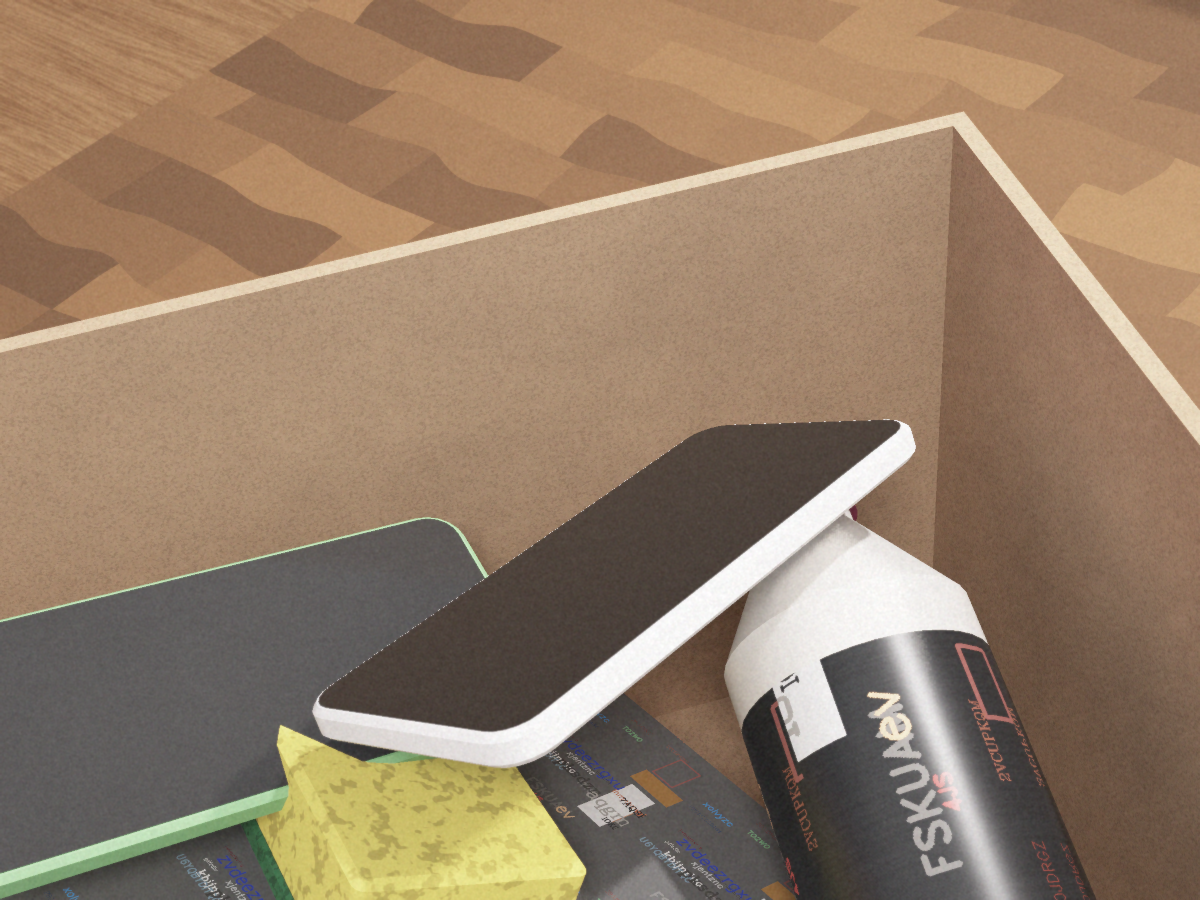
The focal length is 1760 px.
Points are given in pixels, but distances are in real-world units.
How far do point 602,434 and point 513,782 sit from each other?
126 millimetres

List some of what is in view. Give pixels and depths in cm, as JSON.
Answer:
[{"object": "phone", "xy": [609, 593], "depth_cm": 39.9}]

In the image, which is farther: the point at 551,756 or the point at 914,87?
the point at 914,87

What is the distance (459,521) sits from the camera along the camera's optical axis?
0.529m

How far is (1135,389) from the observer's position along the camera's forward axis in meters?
0.408

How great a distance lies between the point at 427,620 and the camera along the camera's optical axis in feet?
1.381

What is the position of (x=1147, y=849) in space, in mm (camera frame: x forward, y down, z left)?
(472, 107, -147)

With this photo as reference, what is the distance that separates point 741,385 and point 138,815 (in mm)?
217

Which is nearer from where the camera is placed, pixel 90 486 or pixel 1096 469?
pixel 1096 469

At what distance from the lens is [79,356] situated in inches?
17.92

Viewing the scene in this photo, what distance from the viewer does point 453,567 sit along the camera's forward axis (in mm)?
469

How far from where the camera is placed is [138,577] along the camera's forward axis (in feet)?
1.675

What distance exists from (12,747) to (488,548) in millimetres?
173

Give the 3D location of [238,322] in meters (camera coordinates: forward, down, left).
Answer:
(0.461, -0.033, 0.095)

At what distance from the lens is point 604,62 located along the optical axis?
93.7 centimetres

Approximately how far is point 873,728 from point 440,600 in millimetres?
120

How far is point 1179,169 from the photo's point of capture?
82.0cm

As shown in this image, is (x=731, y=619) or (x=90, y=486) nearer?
(x=90, y=486)
